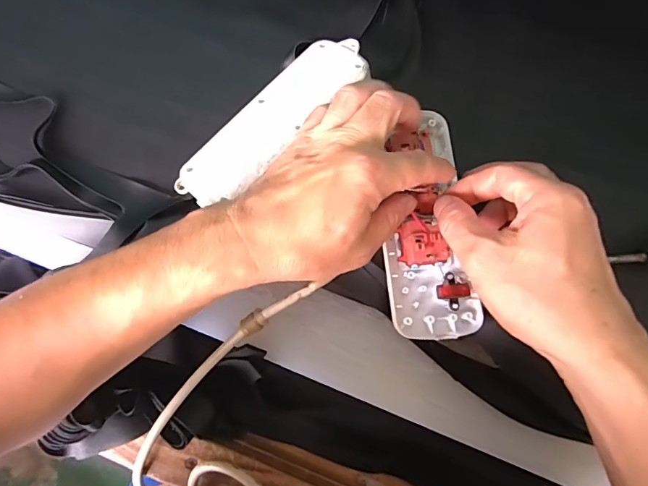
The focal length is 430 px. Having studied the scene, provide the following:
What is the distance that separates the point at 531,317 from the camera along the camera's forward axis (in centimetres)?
22.1

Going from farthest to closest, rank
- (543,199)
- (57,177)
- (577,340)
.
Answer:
(57,177) → (543,199) → (577,340)

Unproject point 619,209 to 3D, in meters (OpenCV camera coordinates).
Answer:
(0.223, -0.028, 0.339)

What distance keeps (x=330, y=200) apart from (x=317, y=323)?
0.450 ft

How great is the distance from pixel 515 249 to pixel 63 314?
234mm

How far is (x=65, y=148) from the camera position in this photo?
307 millimetres

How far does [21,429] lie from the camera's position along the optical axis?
0.741ft

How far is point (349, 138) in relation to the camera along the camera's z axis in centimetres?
24.1

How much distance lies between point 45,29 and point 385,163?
13.03 inches

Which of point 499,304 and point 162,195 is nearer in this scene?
point 499,304

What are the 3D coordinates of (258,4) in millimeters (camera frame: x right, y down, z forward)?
(-57, -208, 349)

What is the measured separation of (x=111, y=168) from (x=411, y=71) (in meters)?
0.246

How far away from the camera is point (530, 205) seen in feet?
0.786

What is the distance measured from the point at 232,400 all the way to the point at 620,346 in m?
0.246

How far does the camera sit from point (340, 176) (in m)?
0.226

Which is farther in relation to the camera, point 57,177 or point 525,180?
point 57,177

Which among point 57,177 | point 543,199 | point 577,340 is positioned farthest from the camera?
point 57,177

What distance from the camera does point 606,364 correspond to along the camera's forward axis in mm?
210

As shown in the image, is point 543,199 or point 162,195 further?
point 162,195

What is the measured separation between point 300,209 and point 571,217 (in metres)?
0.137

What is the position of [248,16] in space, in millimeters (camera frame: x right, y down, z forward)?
(-65, -195, 347)

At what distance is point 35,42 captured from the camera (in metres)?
0.341

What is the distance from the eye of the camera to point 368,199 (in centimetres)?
22.8
